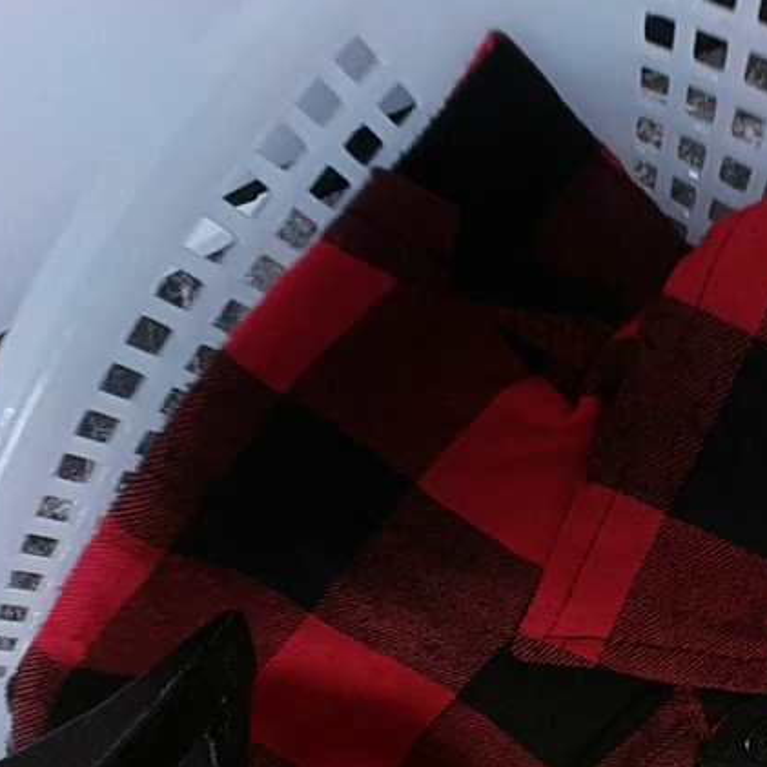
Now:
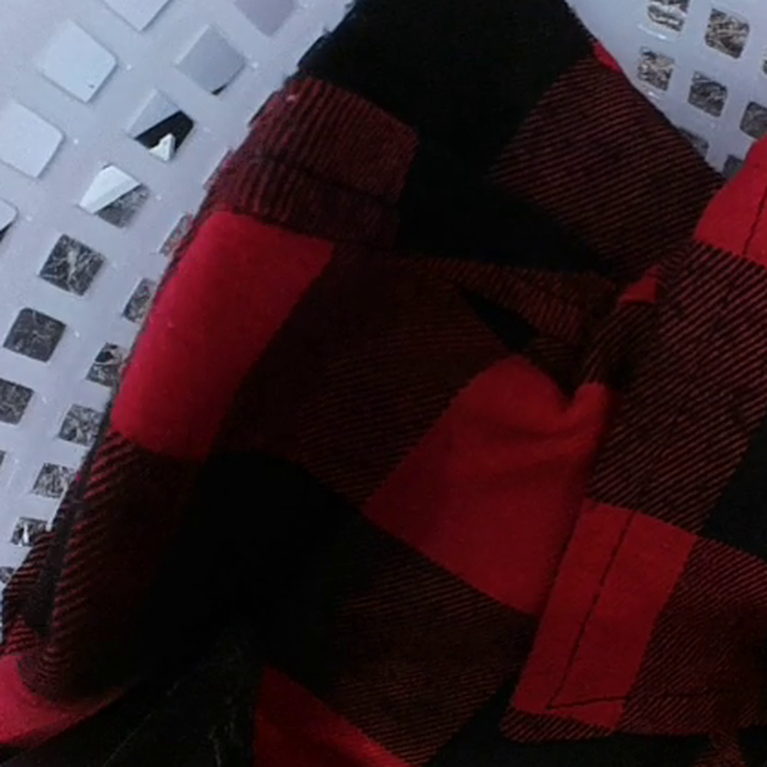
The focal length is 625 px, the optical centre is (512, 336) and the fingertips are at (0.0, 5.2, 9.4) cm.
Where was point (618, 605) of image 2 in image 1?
[603, 564]
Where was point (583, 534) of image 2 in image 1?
[579, 507]
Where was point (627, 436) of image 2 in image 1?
[612, 435]
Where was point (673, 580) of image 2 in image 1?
[646, 548]
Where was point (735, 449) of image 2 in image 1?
[692, 448]
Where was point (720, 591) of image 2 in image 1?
[685, 561]
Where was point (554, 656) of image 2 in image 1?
[553, 598]
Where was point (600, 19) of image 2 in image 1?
[605, 134]
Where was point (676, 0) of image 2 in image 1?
[655, 128]
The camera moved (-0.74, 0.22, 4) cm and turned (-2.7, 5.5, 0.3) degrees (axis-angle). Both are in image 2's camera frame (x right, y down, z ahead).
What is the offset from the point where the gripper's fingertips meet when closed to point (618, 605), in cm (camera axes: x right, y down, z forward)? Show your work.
Same point in image 1: (603, 564)
Lens distortion: large, but it mostly cancels out here
With the camera's turn undone = (603, 564) rotated by (2.7, -5.5, -0.3) degrees = (543, 529)
Shift in y = 529 − 605 = -76 px
Pixels from centre = 529 − 336 = 193 px
Depth = (focal length × move down − pixels from centre × move ahead) ÷ shift = (625 × 0.22 − 193 × 4) ÷ (-76) = (137.5 − 772) ÷ (-76) = -634.5 ÷ (-76) = 8.3 cm
Right of the camera ≈ 1.5 cm
Down from the camera ≈ 3.9 cm
Offset = (right, down, depth) − fingertips = (1.5, 3.9, 8.3) − (0.0, 5.2, 9.4) = (1.5, -1.3, -1.1) cm
Is that point where the fingertips would close? maybe
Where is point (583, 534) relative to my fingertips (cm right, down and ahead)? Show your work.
Same point in image 1: (579, 507)
Lens distortion: small
With the camera's turn undone = (579, 507) rotated by (2.7, -5.5, -0.3) degrees = (519, 475)
Shift in x = 519 − 583 = -64 px
Pixels from centre = 519 − 512 = 7 px
Depth = (focal length × move right − pixels from centre × move ahead) ÷ shift = (625 × (-0.74) − 7 × 4) ÷ (-64) = (-462.5 − 28) ÷ (-64) = -490.5 ÷ (-64) = 7.7 cm
Right of the camera = (x − centre x) × depth ÷ focal length = (583 − 512) × 7.7 ÷ 625 = 0.9 cm
Down from the camera = (y − centre y) × depth ÷ focal length = (534 − 336) × 7.7 ÷ 625 = 2.4 cm
Offset = (right, down, depth) − fingertips = (0.9, 2.4, 7.7) − (0.0, 5.2, 9.4) = (0.9, -2.8, -1.7) cm
Is that point where the fingertips would close? no
